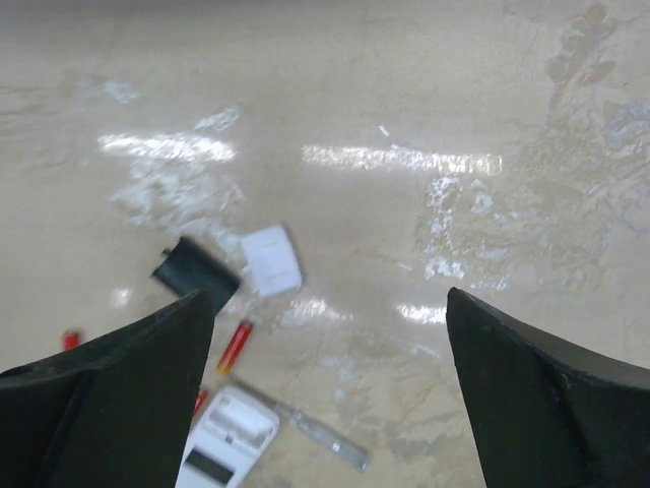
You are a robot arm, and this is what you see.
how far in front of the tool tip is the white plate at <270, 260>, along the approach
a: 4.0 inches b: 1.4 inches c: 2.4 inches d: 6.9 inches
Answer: a
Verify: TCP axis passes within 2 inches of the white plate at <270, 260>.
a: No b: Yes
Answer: a
